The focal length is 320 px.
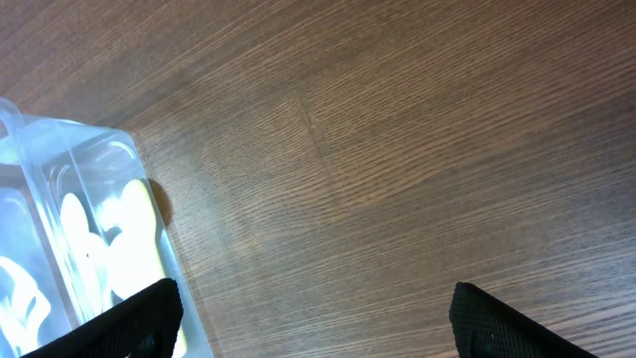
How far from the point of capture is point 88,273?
1.008 ft

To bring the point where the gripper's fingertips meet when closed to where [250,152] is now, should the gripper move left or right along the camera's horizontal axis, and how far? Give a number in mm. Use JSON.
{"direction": "left", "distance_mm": 51}

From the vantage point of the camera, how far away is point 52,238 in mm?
317

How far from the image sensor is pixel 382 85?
229 millimetres

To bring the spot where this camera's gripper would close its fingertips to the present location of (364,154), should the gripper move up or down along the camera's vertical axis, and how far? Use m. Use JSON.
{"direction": "up", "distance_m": 0.052}

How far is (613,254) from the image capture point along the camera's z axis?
0.20 m

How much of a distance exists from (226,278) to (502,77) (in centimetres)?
25.7

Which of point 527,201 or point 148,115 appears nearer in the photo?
point 527,201

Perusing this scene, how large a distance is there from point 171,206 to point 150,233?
3.1cm

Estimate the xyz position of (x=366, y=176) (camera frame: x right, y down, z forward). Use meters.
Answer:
(0.037, -0.001, 0.236)

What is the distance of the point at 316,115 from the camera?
0.24 meters

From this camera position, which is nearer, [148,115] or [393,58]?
[393,58]

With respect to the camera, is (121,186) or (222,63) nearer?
(222,63)

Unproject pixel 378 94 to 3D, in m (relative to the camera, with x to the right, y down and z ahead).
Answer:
(0.045, -0.059, 0.230)

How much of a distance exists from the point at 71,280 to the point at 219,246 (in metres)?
0.17

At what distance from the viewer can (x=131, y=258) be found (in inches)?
11.47

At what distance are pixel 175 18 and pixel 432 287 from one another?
0.29 metres

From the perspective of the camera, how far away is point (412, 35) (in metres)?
0.22

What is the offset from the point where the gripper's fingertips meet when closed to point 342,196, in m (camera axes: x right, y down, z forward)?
(0.021, -0.021, 0.147)

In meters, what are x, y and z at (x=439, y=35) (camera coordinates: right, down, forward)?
(0.084, -0.097, 0.217)

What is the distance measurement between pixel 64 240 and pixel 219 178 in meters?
0.18

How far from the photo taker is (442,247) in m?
0.23

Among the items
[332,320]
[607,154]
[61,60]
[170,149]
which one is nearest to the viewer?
[607,154]

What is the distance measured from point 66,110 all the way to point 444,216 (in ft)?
1.14

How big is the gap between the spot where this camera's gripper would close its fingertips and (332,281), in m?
0.16

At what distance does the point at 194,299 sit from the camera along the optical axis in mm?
281

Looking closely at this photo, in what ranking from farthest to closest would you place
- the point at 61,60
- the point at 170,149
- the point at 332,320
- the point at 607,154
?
the point at 61,60 > the point at 170,149 > the point at 332,320 > the point at 607,154
